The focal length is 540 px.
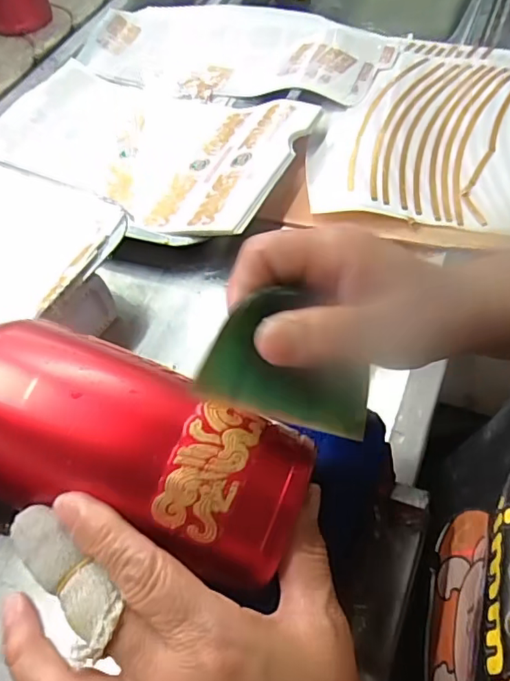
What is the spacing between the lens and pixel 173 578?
0.644ft

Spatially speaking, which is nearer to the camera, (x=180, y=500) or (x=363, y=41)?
(x=180, y=500)

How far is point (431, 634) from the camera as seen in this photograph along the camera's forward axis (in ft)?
1.015

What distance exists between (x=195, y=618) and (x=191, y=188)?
0.388 metres

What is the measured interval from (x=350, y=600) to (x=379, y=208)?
11.81 inches

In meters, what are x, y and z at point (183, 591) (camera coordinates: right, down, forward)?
(-0.026, 0.092, 0.194)

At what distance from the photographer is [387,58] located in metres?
0.575

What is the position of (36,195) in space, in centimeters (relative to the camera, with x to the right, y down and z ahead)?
(-17.4, -11.5, 44.0)

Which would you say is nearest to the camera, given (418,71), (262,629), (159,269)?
(262,629)

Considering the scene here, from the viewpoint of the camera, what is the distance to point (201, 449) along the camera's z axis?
0.220 meters

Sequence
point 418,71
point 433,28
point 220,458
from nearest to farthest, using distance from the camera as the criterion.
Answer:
point 220,458 < point 418,71 < point 433,28

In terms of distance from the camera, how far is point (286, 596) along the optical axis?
21.7cm

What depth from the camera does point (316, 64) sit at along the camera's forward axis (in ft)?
1.870

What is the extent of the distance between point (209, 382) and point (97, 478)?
0.223ft

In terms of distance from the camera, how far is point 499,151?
472 mm

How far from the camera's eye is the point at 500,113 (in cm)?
49.8

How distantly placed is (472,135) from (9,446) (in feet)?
1.484

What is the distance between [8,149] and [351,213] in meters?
0.353

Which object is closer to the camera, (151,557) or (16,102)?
(151,557)

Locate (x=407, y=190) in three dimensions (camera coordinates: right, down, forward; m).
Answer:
(0.129, -0.126, 0.456)

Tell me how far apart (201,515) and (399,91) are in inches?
18.94

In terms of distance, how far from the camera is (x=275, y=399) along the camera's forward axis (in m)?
0.226

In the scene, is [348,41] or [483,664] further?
[348,41]
